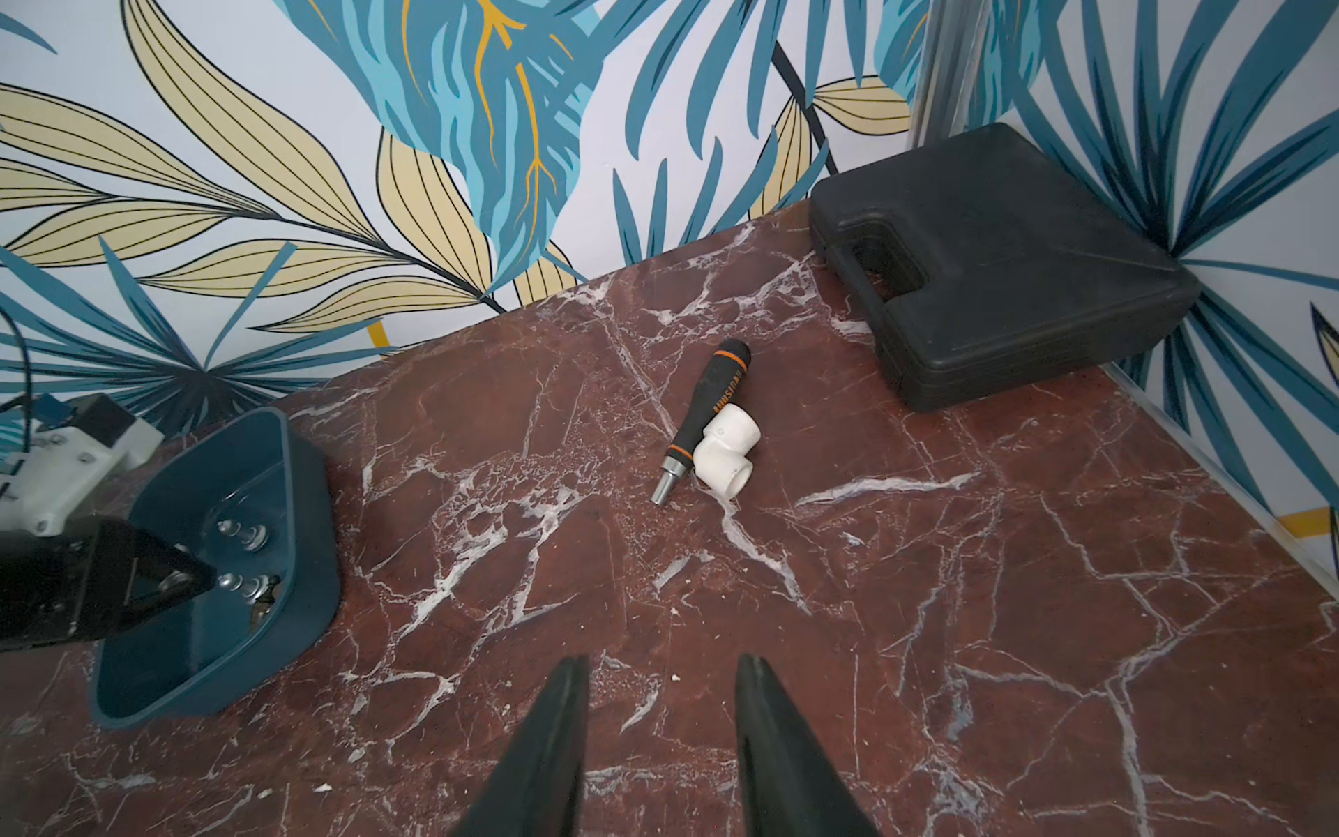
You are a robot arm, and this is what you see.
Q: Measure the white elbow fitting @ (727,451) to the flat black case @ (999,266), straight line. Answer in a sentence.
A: In the real scene, the white elbow fitting and the flat black case are separated by 0.240 metres, point to point.
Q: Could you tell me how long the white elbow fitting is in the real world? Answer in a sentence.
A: Measured along its longest side, the white elbow fitting is about 0.062 metres.
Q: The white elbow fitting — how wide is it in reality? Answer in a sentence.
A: The real width of the white elbow fitting is roughly 0.042 metres.
